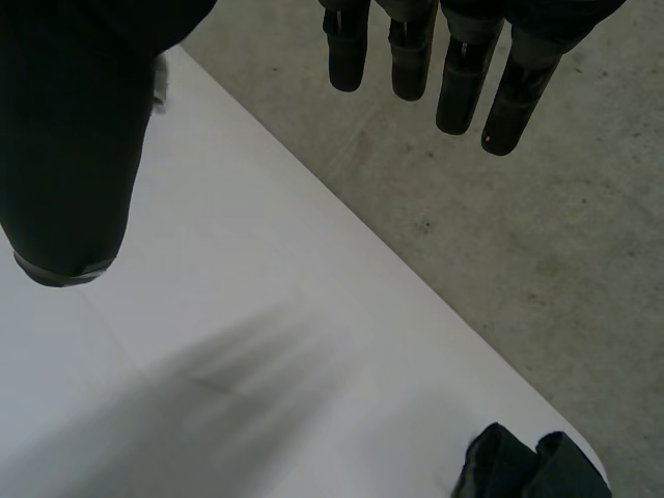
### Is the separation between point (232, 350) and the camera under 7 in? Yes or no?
No

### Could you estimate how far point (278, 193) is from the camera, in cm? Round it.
Approximately 60 cm.

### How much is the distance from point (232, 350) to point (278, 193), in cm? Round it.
The distance is about 32 cm.

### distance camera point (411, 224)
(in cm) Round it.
Approximately 72 cm.

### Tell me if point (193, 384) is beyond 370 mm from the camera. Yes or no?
No

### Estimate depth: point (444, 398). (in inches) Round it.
Close to 18 in.

